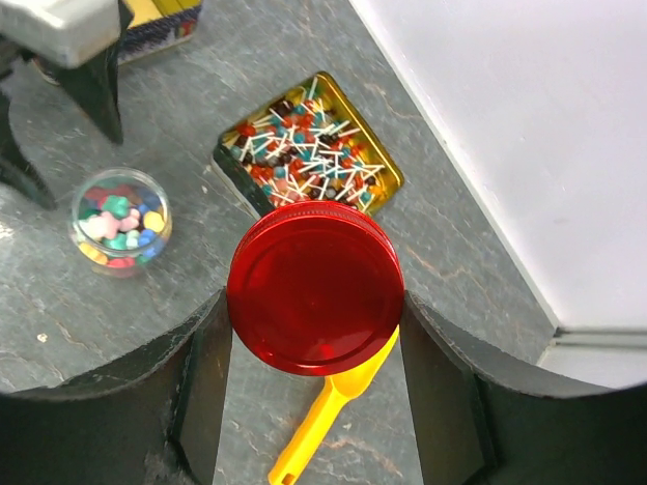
(1) Tell me the distance between the camera and the red round lid at [316, 286]. Answer in inches. Number only.
Solution: 5.7
(2) Estimate the distance that separates the jar at [120, 222] and the red round lid at [316, 286]. Answer in inches. Number only.
Solution: 10.6
(3) I want to know how far the point at [89, 232] is from the camera. Answer in inches. Number only.
Solution: 13.0
(4) Could you tell me how far apart the point at [218, 433] and the yellow scoop at [326, 409] really are, in inches? Number only.
Solution: 12.6
(5) Am I right that the jar at [120, 222] is closer to the camera than the point at [224, 127], or not?
Solution: yes
(6) From where this photo was taken, how far away is the yellow scoop at [326, 409], in inches? Number only.
Solution: 16.4
(7) Any idea how far the point at [517, 194] is from the point at [174, 391], in inches? Number only.
Solution: 25.0
